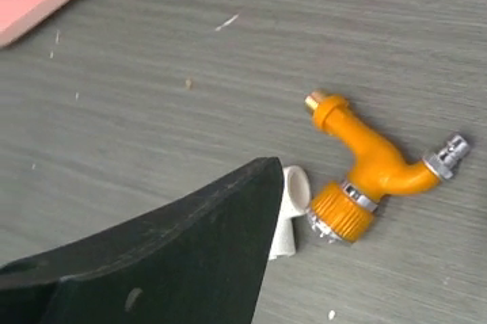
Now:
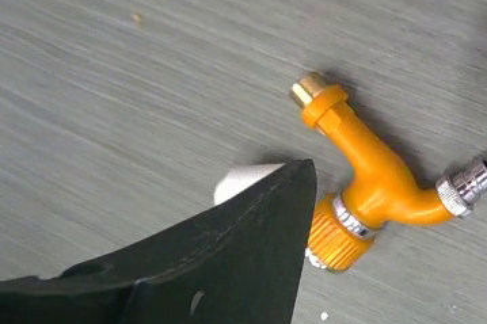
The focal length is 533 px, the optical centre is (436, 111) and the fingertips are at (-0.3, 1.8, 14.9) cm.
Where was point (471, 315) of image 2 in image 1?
[462, 283]
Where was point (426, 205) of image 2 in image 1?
[414, 173]
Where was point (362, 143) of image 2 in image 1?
[359, 134]
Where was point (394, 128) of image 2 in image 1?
[387, 128]
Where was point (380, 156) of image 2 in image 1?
[375, 143]
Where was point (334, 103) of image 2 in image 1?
[337, 104]
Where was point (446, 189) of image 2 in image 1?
[429, 156]
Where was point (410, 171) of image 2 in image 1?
[400, 153]
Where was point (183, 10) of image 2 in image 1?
[225, 70]
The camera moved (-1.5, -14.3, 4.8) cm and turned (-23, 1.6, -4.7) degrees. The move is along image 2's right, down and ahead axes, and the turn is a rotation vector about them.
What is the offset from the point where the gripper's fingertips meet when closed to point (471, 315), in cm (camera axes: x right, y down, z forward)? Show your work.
Match in image 1: (462, 283)
Lens distortion: small
Corrected for the turn = (462, 283) rotated by (23, -1.6, 4.7) degrees = (441, 64)
Parallax in y = 64 − 315 = -251 px
Pixels from centre = 64 − 111 = -47 px
Depth = (focal length × move down − pixels from centre × move ahead) ÷ parallax = (533 × (-14.3) − (-47) × 4.8) ÷ (-251) = (-7621.9 − (-225.6)) ÷ (-251) = -7396.3 ÷ (-251) = 29.5 cm
Right of the camera = (x − centre x) × depth ÷ focal length = (471 − 436) × 29.5 ÷ 533 = 1.9 cm
Down from the camera = (y − centre y) × depth ÷ focal length = (315 − 111) × 29.5 ÷ 533 = 11.3 cm
Offset = (right, down, depth) − fingertips = (1.9, 11.3, 29.5) − (-0.3, 1.8, 14.9) = (2.2, 9.5, 14.6) cm
Between the fingers? no
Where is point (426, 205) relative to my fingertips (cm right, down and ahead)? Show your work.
Match in image 1: (414, 173)
Lens distortion: small
Corrected for the turn = (414, 173) rotated by (23, -1.6, 4.7) degrees = (402, -48)
Parallax in y = -48 − 205 = -253 px
Pixels from centre = -48 − 111 = -159 px
Depth = (focal length × move down − pixels from centre × move ahead) ÷ parallax = (533 × (-14.3) − (-159) × 4.8) ÷ (-253) = (-7621.9 − (-763.2)) ÷ (-253) = -6858.7 ÷ (-253) = 27.1 cm
Right of the camera = (x − centre x) × depth ÷ focal length = (426 − 436) × 27.1 ÷ 533 = -0.5 cm
Down from the camera = (y − centre y) × depth ÷ focal length = (205 − 111) × 27.1 ÷ 533 = 4.8 cm
Offset = (right, down, depth) − fingertips = (-0.5, 4.8, 27.1) − (-0.3, 1.8, 14.9) = (-0.2, 3.0, 12.2) cm
Between the fingers? no
